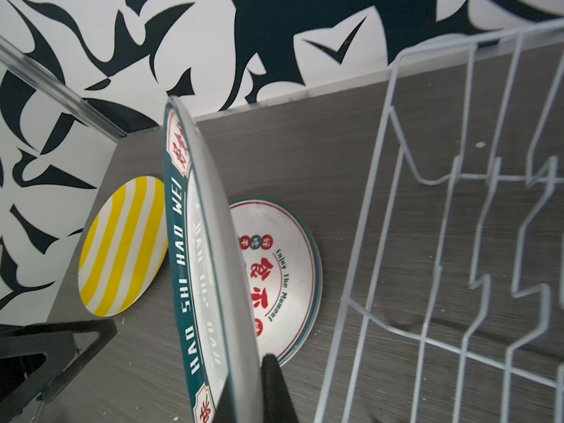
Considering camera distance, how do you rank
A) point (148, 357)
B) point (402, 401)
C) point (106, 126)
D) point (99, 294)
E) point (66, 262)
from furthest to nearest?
point (106, 126) → point (66, 262) → point (99, 294) → point (148, 357) → point (402, 401)

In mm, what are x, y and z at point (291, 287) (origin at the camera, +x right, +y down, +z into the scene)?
(9, 79, 294)

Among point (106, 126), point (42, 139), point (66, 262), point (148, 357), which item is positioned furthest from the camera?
point (106, 126)

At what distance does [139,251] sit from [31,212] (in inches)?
12.49

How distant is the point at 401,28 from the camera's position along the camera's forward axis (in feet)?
1.168

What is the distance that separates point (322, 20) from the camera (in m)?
0.363

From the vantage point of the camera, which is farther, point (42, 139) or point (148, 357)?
point (42, 139)

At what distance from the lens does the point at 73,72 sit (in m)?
0.526

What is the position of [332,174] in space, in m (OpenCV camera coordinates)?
(0.064, -0.045, 0.358)

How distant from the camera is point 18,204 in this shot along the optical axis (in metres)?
0.516

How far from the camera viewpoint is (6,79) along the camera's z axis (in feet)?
1.632

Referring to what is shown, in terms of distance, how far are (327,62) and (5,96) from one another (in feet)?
2.123

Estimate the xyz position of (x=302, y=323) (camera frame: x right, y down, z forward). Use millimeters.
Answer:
(20, 106, 268)

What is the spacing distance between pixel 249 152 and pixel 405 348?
331 mm

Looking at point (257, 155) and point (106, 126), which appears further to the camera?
point (106, 126)

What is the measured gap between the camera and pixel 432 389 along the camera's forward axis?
0.234m

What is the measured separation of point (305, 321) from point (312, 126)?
0.263m

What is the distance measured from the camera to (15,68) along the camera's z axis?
1.649ft

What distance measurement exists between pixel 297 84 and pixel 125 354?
1.640ft

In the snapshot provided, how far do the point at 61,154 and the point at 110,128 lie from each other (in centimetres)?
13.1

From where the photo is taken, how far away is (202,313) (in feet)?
0.575

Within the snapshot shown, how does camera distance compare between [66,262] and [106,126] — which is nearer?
[66,262]

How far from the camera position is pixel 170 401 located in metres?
0.329
